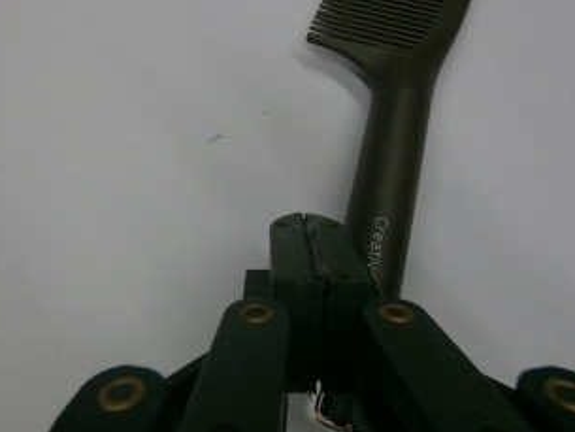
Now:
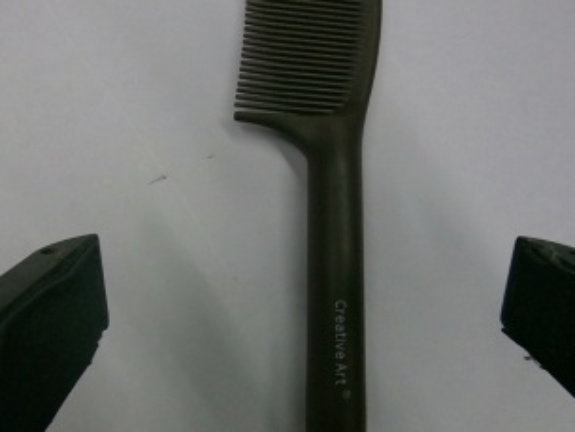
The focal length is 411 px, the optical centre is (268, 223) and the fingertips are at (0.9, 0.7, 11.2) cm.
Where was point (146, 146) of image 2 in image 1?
[199, 108]
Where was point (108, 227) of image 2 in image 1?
[169, 186]
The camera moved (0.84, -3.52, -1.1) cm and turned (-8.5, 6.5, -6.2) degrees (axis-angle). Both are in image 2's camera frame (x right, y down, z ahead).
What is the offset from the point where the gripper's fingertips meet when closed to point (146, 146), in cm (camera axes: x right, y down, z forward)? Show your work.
Match in image 1: (199, 108)
Lens distortion: small
Without the rotation = (199, 108) rotated by (8.5, -6.5, 6.2) degrees = (162, 25)
Disparity in y = 25 - 146 = -121 px
Pixels from centre = 25 - 223 = -198 px
Depth = (focal length * move down - pixels from centre * move ahead) / disparity = (411 * (-3.52) - (-198) * (-1.1)) / (-121) = (-1446.72 - 217.8) / (-121) = -1664.52 / (-121) = 13.8 cm
Right of the camera = (x - centre x) * depth / focal length = (146 - 268) * 13.8 / 411 = -4.1 cm
Down from the camera = (y - centre y) * depth / focal length = (146 - 223) * 13.8 / 411 = -2.6 cm
From the fingertips = (right, down, depth) - fingertips = (-4.1, -2.6, 13.8) - (0.9, 0.7, 11.2) = (-5.0, -3.3, 2.6) cm
Between the fingers? no
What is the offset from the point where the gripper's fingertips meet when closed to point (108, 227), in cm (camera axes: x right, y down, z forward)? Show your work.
Match in image 1: (169, 186)
Lens distortion: small
Without the rotation = (169, 186) rotated by (8.5, -6.5, 6.2) degrees = (123, 107)
Disparity in y = 107 - 227 = -120 px
Pixels from centre = 107 - 223 = -116 px
Depth = (focal length * move down - pixels from centre * move ahead) / disparity = (411 * (-3.52) - (-116) * (-1.1)) / (-120) = (-1446.72 - 127.6) / (-120) = -1574.32 / (-120) = 13.1 cm
Right of the camera = (x - centre x) * depth / focal length = (108 - 268) * 13.1 / 411 = -5.1 cm
Down from the camera = (y - centre y) * depth / focal length = (227 - 223) * 13.1 / 411 = 0.1 cm
From the fingertips = (right, down, depth) - fingertips = (-5.1, 0.1, 13.1) - (0.9, 0.7, 11.2) = (-6.0, -0.6, 1.9) cm
Between the fingers? no
